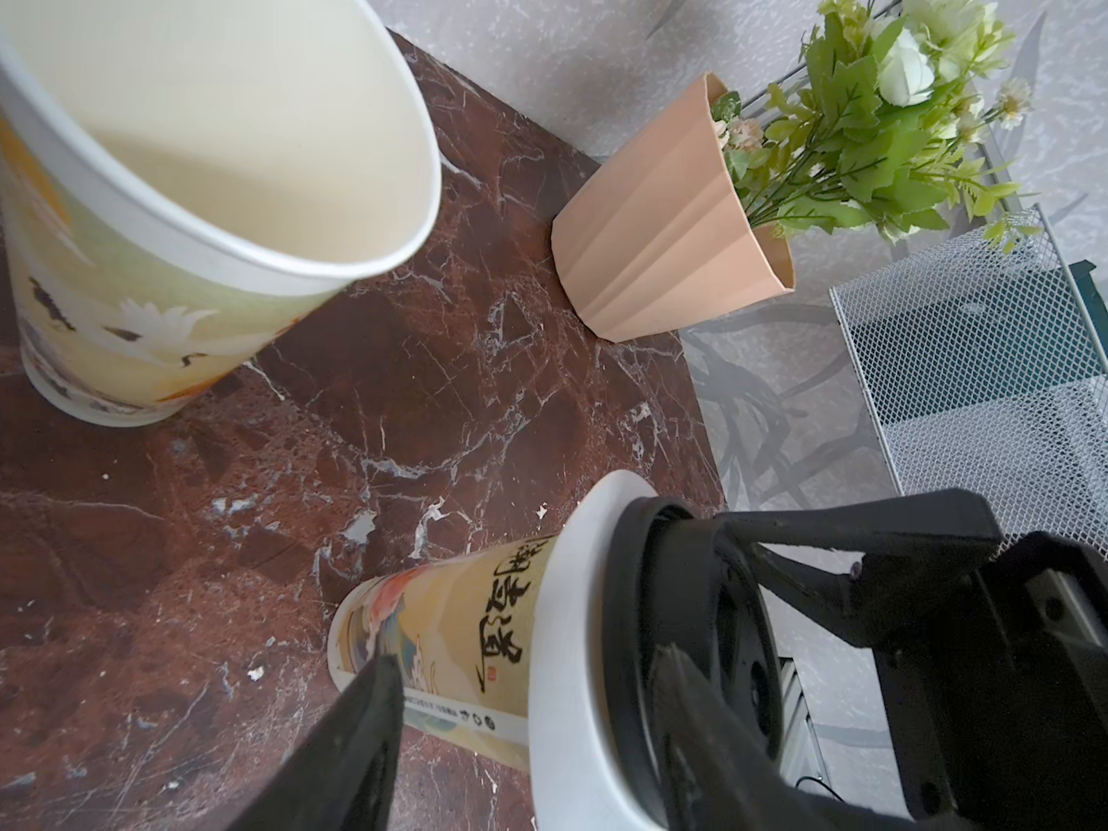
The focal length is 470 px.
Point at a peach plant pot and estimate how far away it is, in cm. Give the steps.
Pixel: (661, 255)
Edges: (554, 258), (733, 188)
Apparent size = sqrt((733 - 554)^2 + (258 - 188)^2) = 192 px
Physical size ≈ 17.7 cm
Depth = focal length * physical size / apparent size = 470 * 17.7 / 192 = 43.3 cm
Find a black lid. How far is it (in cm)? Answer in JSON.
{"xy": [679, 592], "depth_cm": 12.2}
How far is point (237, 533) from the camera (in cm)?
22.0
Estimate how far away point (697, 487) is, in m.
0.620
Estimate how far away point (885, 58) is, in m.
0.297
